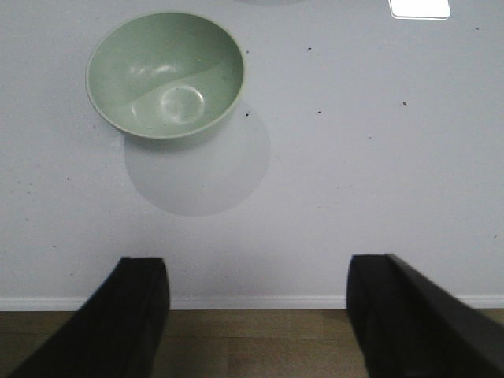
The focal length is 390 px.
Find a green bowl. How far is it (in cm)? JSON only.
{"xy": [165, 74], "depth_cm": 40.4}
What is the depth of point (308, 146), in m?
0.369
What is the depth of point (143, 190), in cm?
34.7
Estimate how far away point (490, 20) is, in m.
0.442
